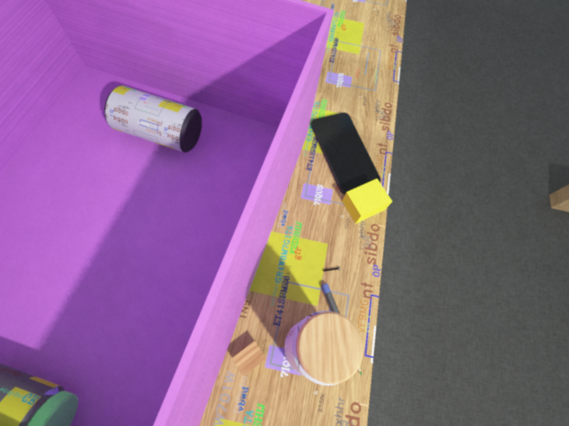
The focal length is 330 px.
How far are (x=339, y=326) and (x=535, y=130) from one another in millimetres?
1740

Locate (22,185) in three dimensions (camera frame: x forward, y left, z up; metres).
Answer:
(0.477, 0.373, 0.039)

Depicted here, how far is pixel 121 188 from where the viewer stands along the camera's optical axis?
485 millimetres

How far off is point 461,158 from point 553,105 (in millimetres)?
634

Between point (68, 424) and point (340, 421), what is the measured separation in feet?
0.992

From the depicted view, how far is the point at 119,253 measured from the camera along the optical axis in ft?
1.475

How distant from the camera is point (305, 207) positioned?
49.6 cm

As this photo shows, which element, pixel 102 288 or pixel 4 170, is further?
pixel 4 170

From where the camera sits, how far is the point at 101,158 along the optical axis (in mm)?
501

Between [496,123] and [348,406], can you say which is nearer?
[348,406]

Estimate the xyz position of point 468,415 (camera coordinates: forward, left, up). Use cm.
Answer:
(107.0, -59.5, -65.4)

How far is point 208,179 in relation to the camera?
1.639 feet

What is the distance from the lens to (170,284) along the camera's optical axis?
17.27 inches

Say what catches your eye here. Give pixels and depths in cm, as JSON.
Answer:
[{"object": "can", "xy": [153, 118], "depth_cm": 46.1}, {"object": "phone", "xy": [344, 151], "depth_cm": 52.9}, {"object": "block", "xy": [248, 358], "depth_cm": 39.7}]

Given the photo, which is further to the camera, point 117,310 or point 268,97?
point 268,97

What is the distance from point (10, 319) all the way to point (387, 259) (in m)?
1.108

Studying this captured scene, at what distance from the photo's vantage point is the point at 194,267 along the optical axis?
44.9 centimetres

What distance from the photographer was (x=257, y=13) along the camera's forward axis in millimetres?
369
